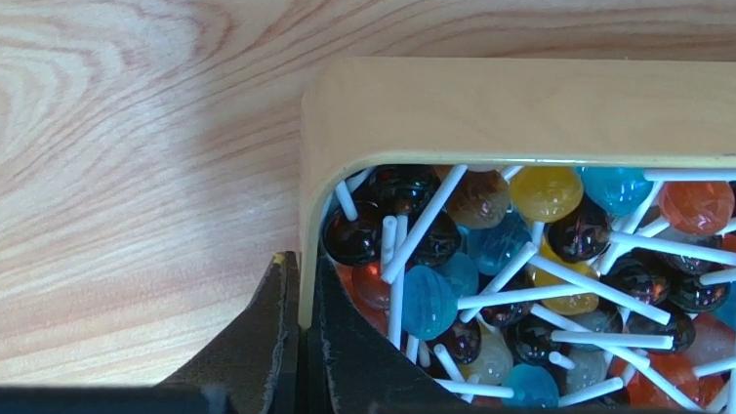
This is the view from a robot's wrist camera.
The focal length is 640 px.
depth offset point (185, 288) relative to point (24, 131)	28 mm
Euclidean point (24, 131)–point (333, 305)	104 mm
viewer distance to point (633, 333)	165 mm
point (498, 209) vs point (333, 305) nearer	point (333, 305)
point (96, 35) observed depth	148 mm
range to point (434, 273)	151 mm
